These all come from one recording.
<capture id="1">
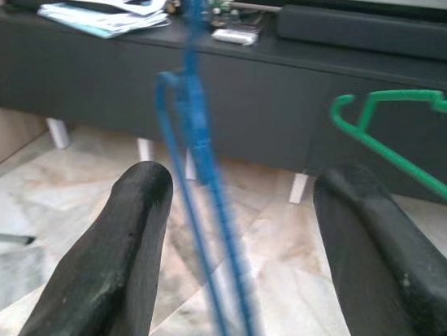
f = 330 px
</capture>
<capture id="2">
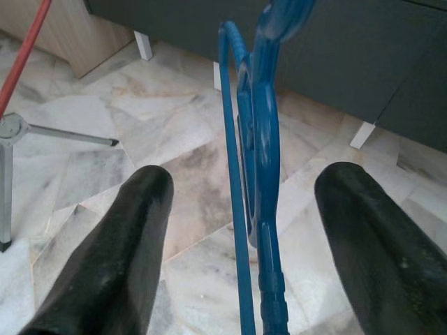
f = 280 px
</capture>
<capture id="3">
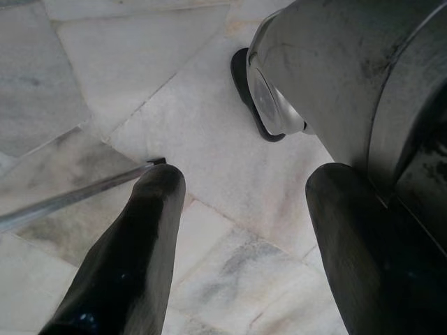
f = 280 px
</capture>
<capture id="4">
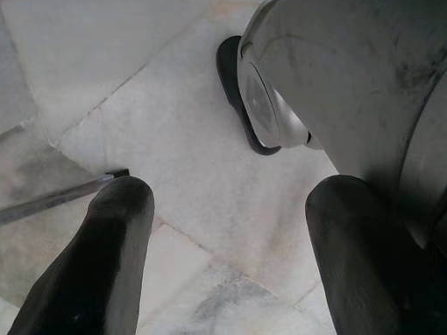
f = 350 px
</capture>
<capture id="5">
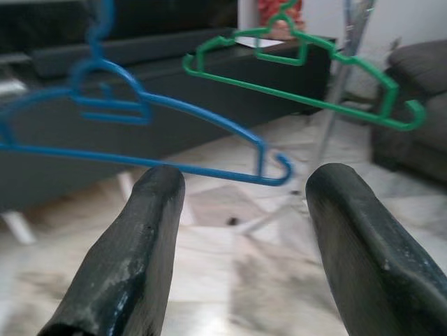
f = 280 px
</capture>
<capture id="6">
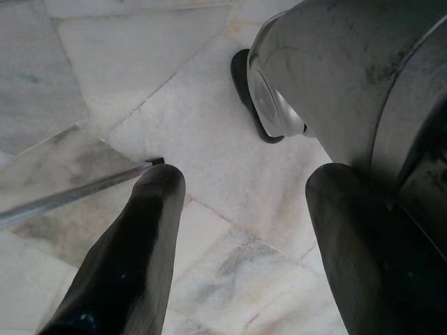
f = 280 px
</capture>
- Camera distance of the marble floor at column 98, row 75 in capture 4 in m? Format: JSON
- {"value_m": 0.527}
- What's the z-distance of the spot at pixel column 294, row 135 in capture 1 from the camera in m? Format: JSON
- {"value_m": 0.866}
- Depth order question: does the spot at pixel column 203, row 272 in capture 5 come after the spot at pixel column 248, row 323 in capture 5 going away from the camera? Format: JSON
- {"value": true}
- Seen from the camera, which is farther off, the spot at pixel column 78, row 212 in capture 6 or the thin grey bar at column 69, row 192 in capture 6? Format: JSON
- {"value": "spot at pixel column 78, row 212 in capture 6"}
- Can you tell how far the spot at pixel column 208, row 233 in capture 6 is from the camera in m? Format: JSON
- {"value_m": 0.623}
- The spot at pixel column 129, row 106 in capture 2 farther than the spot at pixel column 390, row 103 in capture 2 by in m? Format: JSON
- {"value_m": 0.367}
